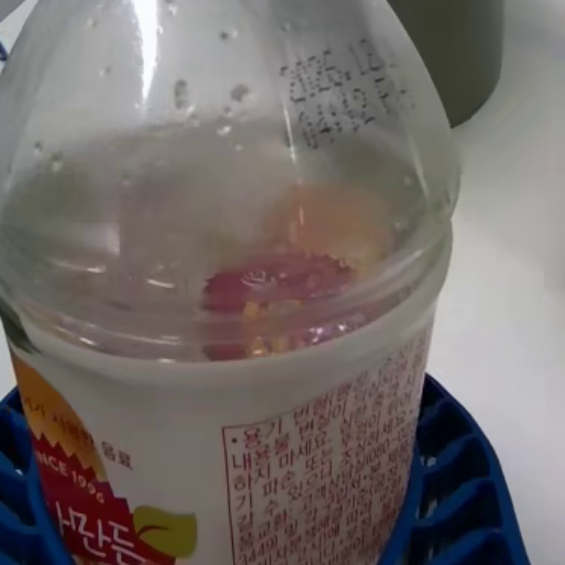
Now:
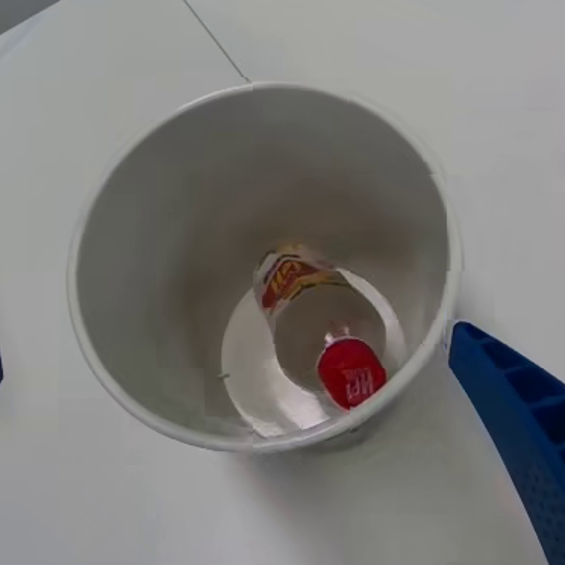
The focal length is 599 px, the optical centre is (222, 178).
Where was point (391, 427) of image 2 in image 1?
[503, 96]
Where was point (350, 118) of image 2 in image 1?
out of view
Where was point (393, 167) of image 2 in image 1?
out of view
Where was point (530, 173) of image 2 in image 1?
out of view
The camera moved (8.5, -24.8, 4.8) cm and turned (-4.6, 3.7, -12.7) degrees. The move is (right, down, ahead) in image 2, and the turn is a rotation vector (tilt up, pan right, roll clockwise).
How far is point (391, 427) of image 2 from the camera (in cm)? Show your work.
Match in image 1: (503, 96)
Lens distortion: small
Corrected for the turn = (503, 96) rotated by (4.6, -3.7, 12.7) degrees = (476, 109)
Parallax in y = 109 - 427 = -318 px
Pixels from centre = 109 - 178 = -69 px
Depth = (focal length * move down - pixels from centre * move ahead) / parallax = (599 * (-24.8) - (-69) * 4.8) / (-318) = (-14855.2 - (-331.2)) / (-318) = -14524 / (-318) = 45.7 cm
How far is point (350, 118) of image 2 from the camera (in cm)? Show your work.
Match in image 1: out of view, so can't triangulate
Depth: about 35.2 cm
